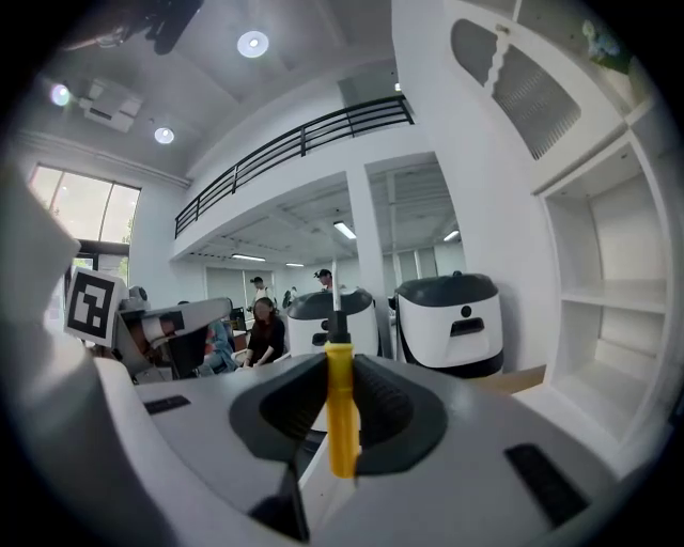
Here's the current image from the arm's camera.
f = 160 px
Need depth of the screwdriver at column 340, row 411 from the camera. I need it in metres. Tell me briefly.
It's roughly 0.09 meters from the lens.
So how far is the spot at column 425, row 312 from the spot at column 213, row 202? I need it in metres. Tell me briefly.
Somewhere around 4.03 meters.
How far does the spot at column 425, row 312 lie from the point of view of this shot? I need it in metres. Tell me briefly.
0.66 meters from the camera.
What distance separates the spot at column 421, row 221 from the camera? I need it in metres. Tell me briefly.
Estimated at 4.03 meters.
